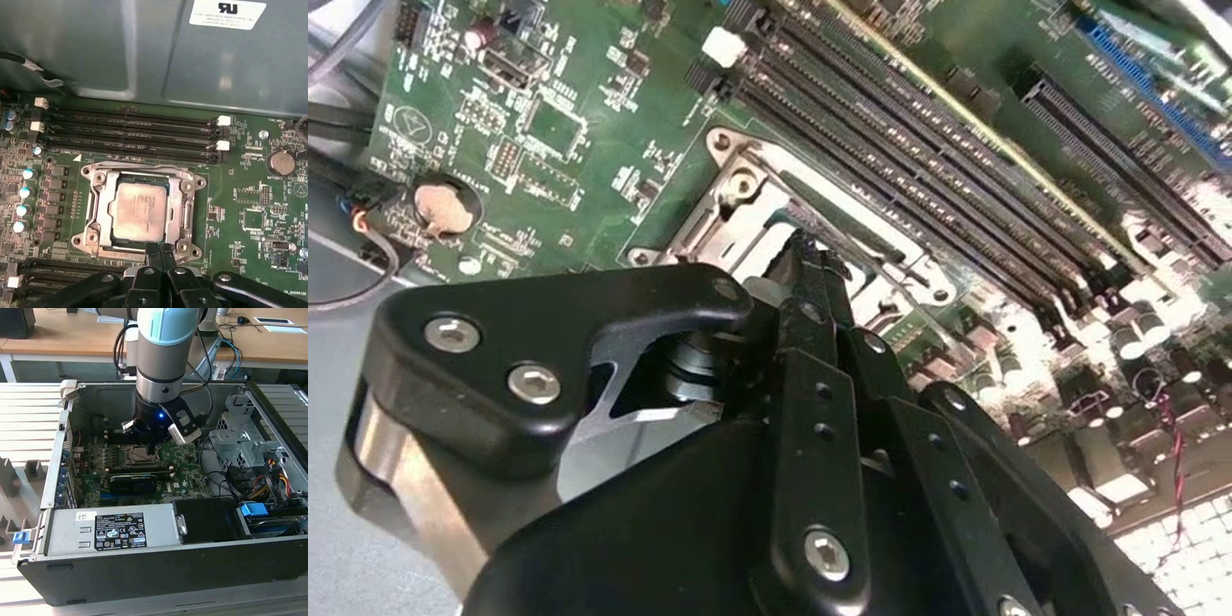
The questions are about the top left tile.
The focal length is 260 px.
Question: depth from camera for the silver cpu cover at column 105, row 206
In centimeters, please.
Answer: It's roughly 19.8 centimeters from the lens.

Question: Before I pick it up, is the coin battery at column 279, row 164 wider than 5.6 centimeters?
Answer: no

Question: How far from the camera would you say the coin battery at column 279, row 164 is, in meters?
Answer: It's about 0.207 meters away.

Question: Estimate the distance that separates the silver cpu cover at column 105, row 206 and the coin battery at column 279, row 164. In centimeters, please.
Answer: The distance is about 14.5 centimeters.

